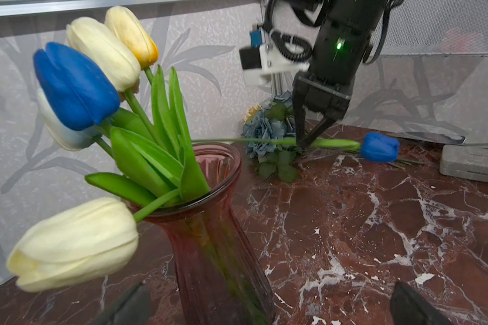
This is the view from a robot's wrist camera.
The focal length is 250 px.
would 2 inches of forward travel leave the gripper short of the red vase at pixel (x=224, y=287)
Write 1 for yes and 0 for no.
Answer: 1
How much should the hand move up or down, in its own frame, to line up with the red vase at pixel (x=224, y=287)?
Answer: down by 4.8 inches
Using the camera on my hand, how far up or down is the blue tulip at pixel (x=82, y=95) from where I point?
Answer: up by 2.2 inches
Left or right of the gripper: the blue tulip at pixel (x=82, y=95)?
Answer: left
